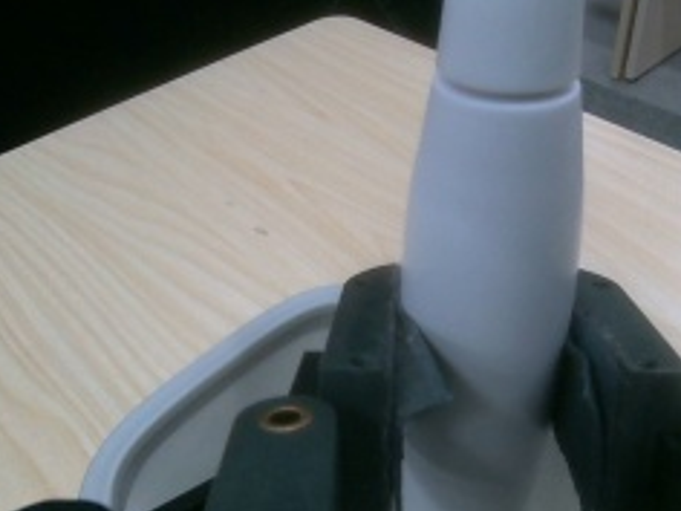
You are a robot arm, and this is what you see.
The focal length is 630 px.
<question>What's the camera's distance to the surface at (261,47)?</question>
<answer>Approx. 0.506 m</answer>
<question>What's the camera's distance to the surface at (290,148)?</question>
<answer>Approx. 0.394 m</answer>
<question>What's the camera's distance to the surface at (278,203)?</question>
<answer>Approx. 0.355 m</answer>
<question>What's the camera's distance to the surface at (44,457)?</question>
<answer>Approx. 0.256 m</answer>
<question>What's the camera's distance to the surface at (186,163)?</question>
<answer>Approx. 0.397 m</answer>
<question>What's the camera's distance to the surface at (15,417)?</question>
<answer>Approx. 0.273 m</answer>
